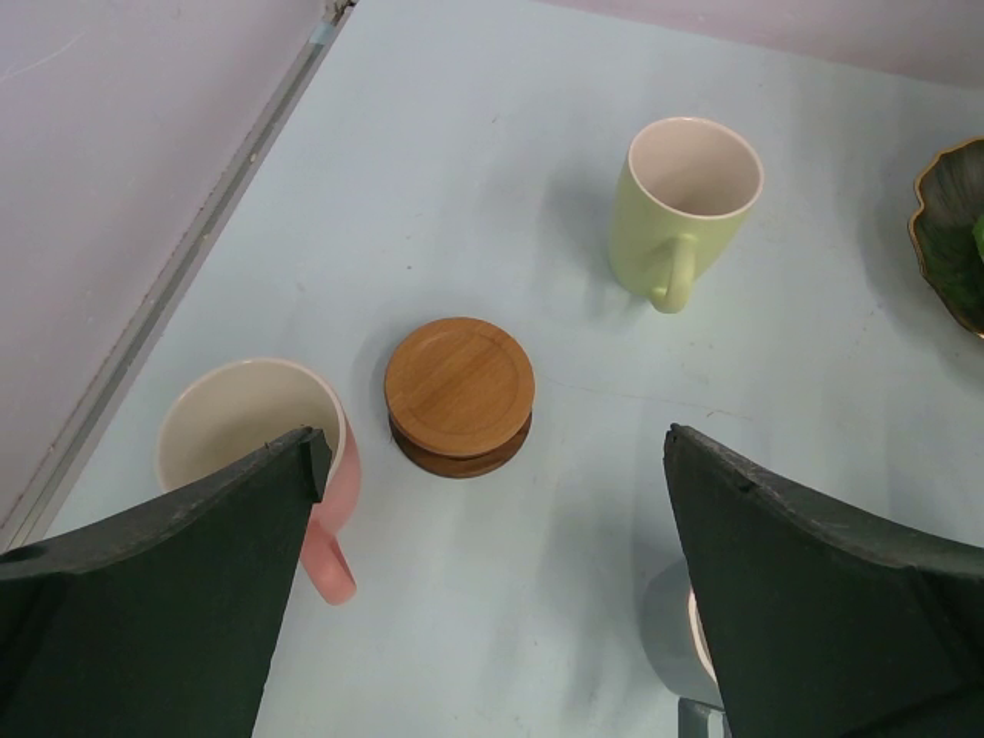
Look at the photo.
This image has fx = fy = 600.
(1) If someone behind the camera can't find the pink mug near (251,400), should I say check to the right or left of the yellow-green mug near (692,177)?
Solution: Left
(2) If a zoomed-in crop is centered on the pink mug near (251,400) and I want it on the yellow-green mug near (692,177) instead, which way do I slide the crop, right or left?
Solution: Right
